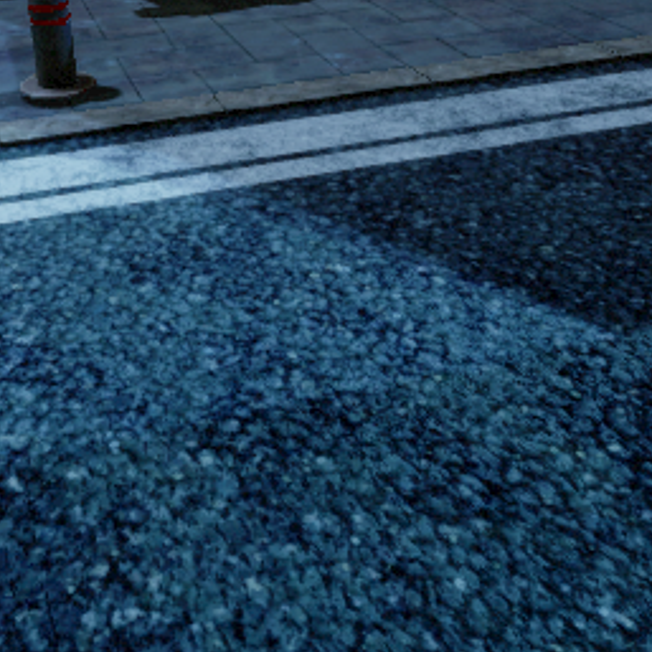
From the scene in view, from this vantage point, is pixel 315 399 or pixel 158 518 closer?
pixel 158 518

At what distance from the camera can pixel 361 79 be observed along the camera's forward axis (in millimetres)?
4772

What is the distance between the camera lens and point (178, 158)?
389cm

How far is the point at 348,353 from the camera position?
9.16ft

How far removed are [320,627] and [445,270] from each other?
1605 mm

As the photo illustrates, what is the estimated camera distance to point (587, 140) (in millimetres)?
4246

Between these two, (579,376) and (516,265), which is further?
(516,265)

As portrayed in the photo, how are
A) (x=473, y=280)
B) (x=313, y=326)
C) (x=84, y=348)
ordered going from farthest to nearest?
(x=473, y=280) → (x=313, y=326) → (x=84, y=348)

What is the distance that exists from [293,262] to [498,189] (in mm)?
1117

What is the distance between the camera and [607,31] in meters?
5.66

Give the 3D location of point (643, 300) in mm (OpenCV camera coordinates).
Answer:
(1077, -114, 3160)

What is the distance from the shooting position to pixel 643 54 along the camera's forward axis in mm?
5274

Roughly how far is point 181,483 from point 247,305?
0.86m

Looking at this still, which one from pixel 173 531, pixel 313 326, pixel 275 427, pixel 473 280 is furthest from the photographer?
pixel 473 280

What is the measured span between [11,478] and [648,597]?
5.32 ft

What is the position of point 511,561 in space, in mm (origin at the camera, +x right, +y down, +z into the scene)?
(424, 563, 2208)

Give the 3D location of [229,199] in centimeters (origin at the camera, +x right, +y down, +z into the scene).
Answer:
(-44, -58, 359)

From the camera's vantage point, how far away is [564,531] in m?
2.30

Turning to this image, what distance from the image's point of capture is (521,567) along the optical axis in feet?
7.22

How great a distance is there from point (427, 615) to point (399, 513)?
0.95ft

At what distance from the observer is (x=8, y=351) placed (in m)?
2.66

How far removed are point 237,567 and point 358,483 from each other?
435mm

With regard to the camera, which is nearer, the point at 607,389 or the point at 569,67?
the point at 607,389
